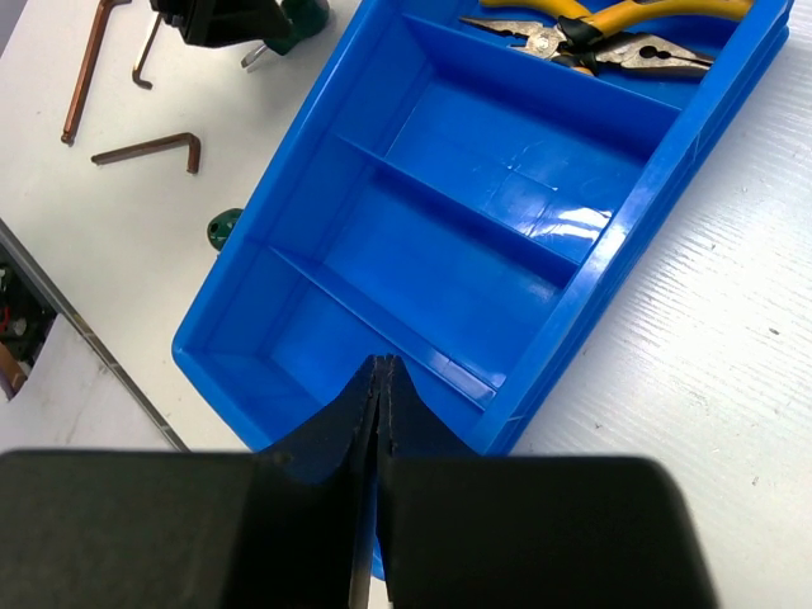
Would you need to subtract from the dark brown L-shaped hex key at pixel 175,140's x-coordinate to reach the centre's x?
no
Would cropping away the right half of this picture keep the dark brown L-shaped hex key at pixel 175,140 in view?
yes
